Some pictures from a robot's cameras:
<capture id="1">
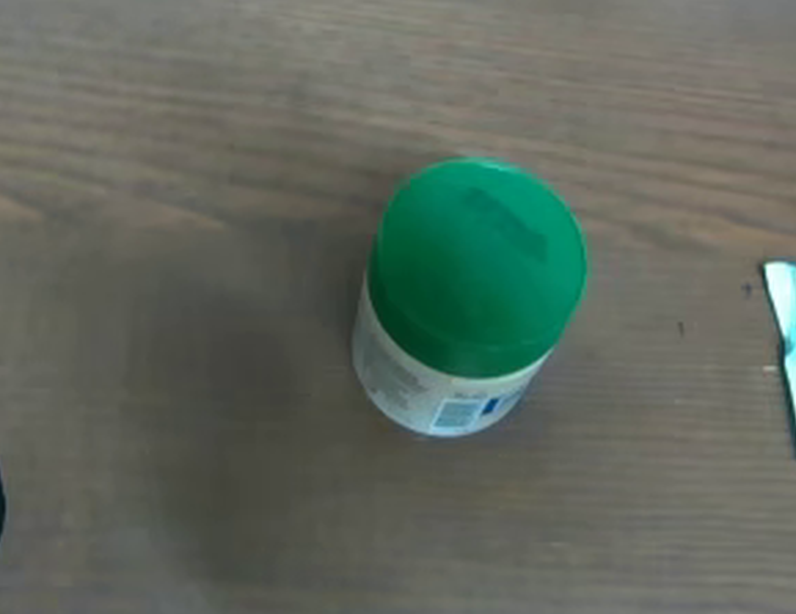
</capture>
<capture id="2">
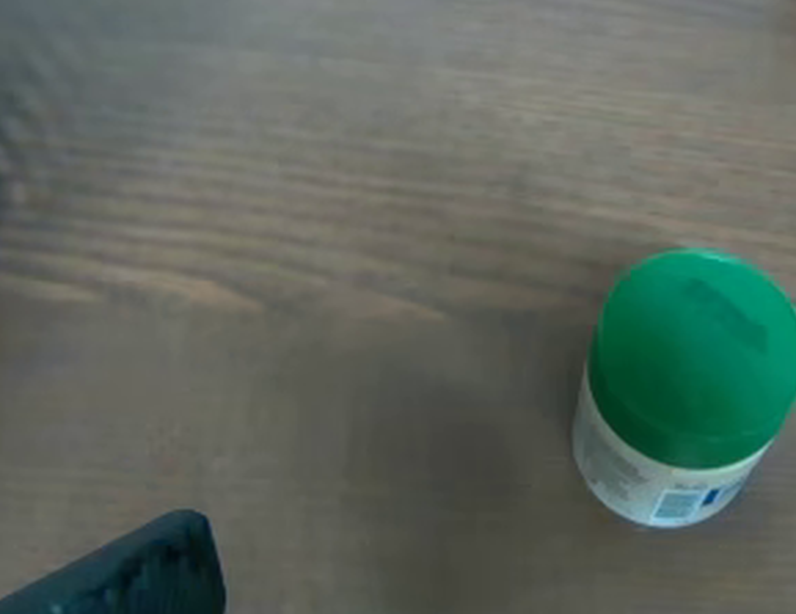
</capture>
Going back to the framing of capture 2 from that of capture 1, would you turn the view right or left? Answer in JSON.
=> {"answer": "left"}
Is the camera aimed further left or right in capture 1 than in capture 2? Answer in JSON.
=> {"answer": "right"}
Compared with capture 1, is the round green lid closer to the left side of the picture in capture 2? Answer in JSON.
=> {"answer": "no"}
